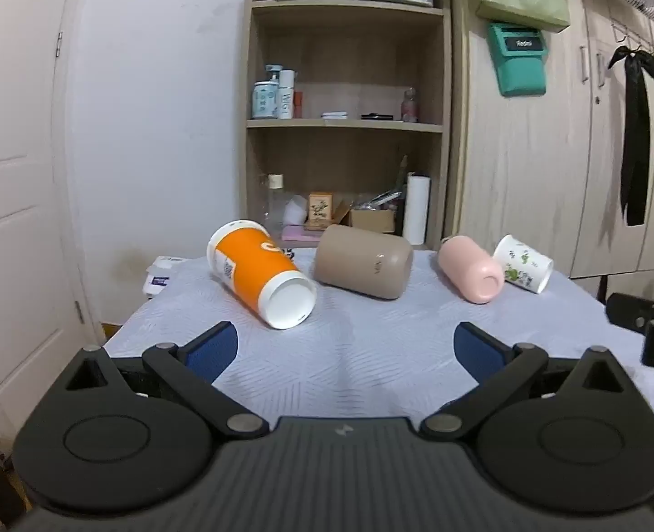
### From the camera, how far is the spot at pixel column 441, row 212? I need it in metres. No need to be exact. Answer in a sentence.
The estimated depth of the spot at pixel column 441, row 212 from the camera is 0.79 metres.

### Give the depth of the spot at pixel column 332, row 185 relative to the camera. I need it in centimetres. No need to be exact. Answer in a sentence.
Along the camera's viewing axis, the spot at pixel column 332, row 185 is 102 centimetres out.

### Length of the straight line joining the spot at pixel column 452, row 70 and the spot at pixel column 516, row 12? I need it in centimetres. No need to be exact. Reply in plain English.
Straight-line distance, the spot at pixel column 452, row 70 to the spot at pixel column 516, row 12: 22 centimetres.

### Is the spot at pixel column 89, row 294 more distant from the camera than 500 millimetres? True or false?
true

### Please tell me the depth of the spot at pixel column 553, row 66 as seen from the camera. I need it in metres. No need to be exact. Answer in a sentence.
Measured from the camera, the spot at pixel column 553, row 66 is 0.57 metres away.

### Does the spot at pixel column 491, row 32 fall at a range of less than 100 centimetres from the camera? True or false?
true

